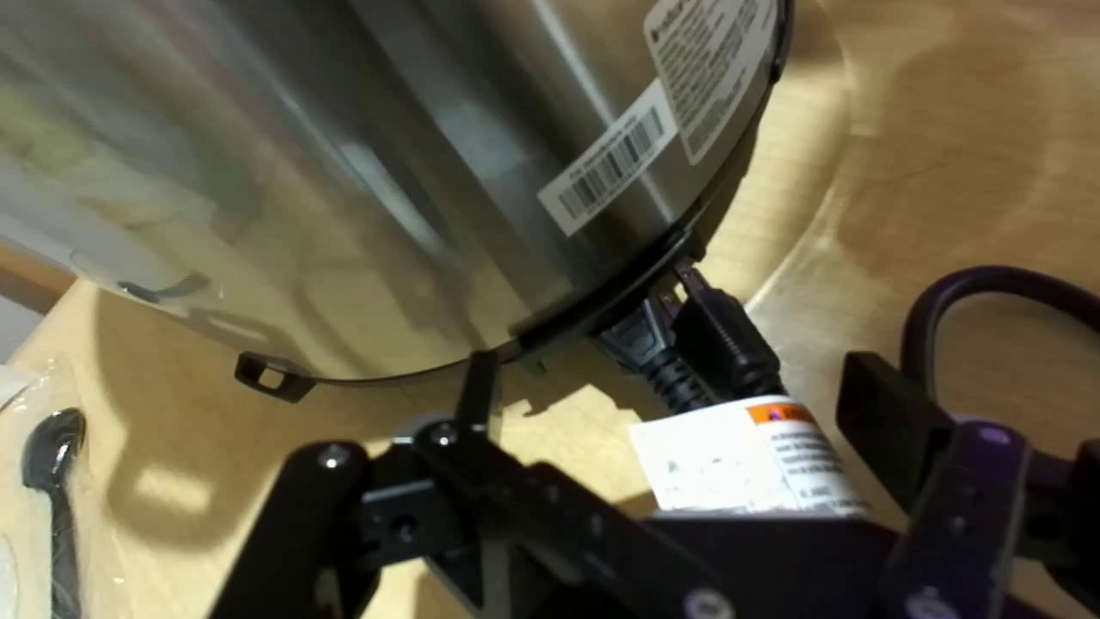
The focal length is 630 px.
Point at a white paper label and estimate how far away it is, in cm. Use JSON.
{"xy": [578, 194], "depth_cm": 15.5}
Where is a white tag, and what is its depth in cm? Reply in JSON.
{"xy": [739, 456], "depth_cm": 14.5}
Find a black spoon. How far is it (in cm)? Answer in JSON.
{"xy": [51, 448], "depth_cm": 30.9}
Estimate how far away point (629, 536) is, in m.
0.08
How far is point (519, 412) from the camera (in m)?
0.23
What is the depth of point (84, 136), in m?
0.11
